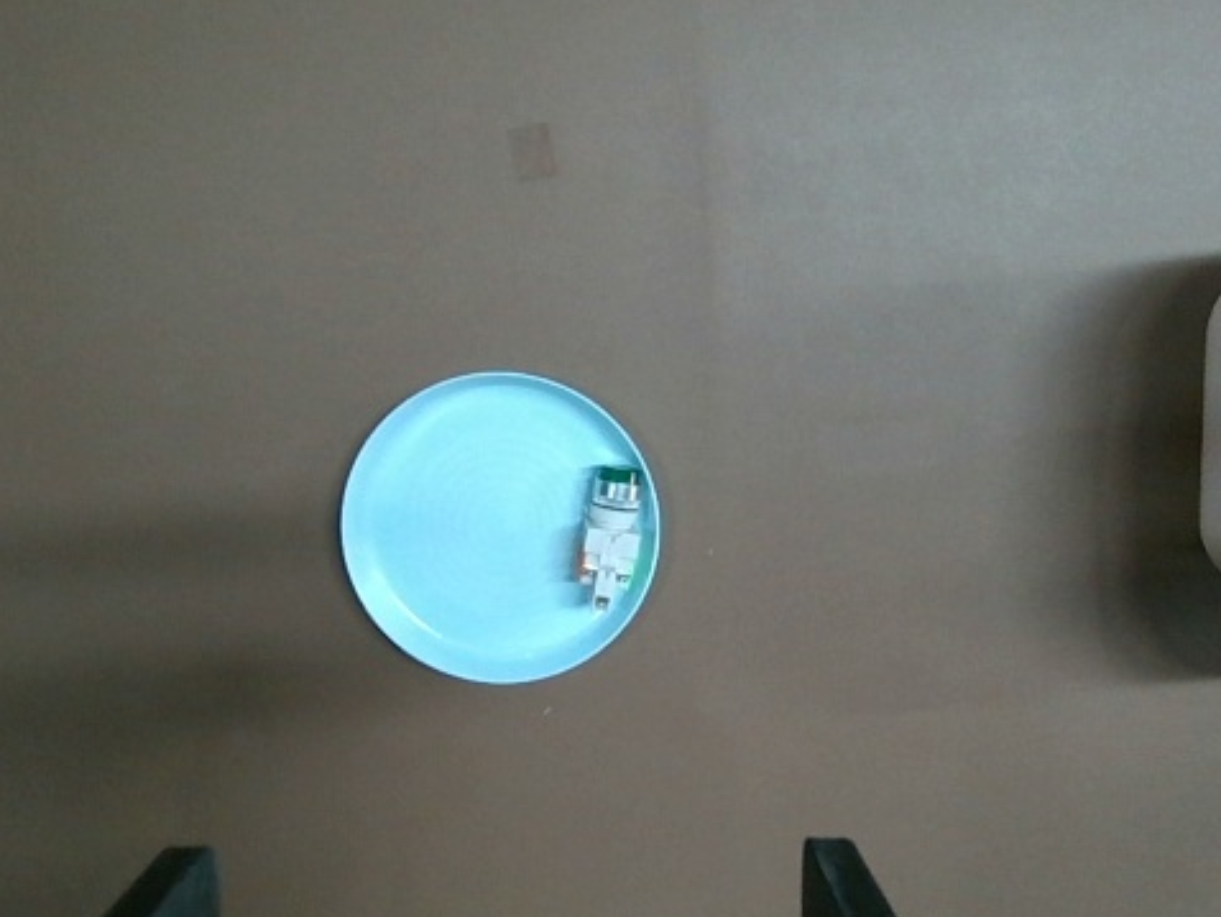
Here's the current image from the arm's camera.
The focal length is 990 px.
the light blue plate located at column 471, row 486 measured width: 18.4 cm
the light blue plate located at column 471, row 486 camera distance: 58.3 cm
